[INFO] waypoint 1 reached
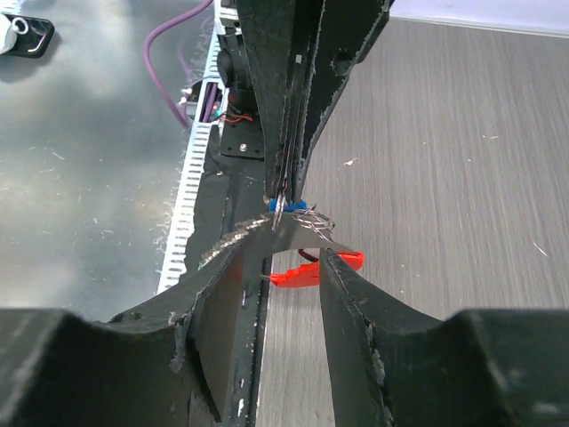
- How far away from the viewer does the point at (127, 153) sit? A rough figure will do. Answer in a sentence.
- The depth of the point at (127, 153) is 504 mm.
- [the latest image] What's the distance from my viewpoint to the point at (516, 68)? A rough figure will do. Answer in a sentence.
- Measured from the camera, the point at (516, 68) is 607 mm away.
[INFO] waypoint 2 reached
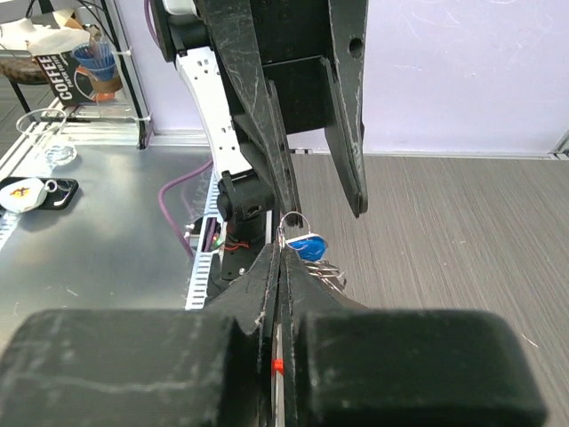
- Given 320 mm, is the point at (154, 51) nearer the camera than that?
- nope
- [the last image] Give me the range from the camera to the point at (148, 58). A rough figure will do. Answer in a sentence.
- The distance between the lens and the point at (148, 58) is 694 mm.
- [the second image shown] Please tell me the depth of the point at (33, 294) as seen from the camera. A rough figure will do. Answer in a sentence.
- Seen from the camera, the point at (33, 294) lies at a depth of 536 mm.
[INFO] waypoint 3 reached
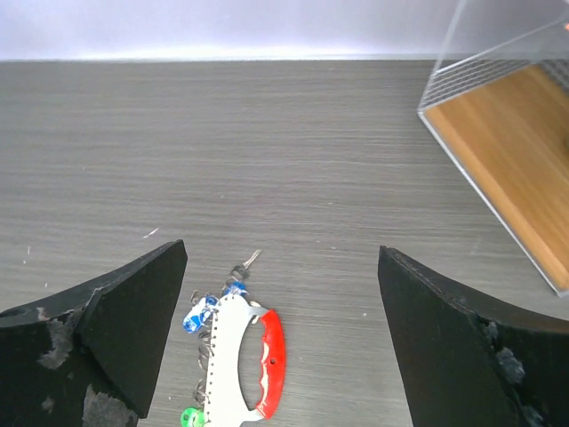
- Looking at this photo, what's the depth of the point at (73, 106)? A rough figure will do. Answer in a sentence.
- In camera coordinates, the point at (73, 106) has a depth of 607 mm.
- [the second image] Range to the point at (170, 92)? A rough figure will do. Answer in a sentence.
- In camera coordinates, the point at (170, 92) has a depth of 748 mm.
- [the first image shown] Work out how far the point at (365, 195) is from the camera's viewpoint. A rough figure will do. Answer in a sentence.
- The point at (365, 195) lies at roughly 498 mm from the camera.
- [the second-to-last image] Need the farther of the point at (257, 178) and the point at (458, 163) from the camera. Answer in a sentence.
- Out of the point at (257, 178) and the point at (458, 163), the one further from the camera is the point at (458, 163).
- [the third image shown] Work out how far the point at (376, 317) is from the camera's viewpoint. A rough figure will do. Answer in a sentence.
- The point at (376, 317) is at a depth of 411 mm.
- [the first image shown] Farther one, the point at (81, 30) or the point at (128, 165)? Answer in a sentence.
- Out of the point at (81, 30) and the point at (128, 165), the one further from the camera is the point at (81, 30).
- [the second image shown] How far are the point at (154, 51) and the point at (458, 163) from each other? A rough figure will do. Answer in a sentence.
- As the crow flies, the point at (154, 51) to the point at (458, 163) is 684 mm.
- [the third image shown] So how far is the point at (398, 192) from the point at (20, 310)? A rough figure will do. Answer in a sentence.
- The point at (398, 192) and the point at (20, 310) are 449 mm apart.
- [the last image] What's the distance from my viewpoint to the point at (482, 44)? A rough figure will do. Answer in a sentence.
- The depth of the point at (482, 44) is 538 mm.
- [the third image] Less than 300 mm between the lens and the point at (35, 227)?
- nope
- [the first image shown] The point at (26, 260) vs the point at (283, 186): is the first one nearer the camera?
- nope
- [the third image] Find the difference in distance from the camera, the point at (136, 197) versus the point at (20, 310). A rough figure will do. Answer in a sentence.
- The front-to-back separation from the point at (20, 310) back to the point at (136, 197) is 436 mm.
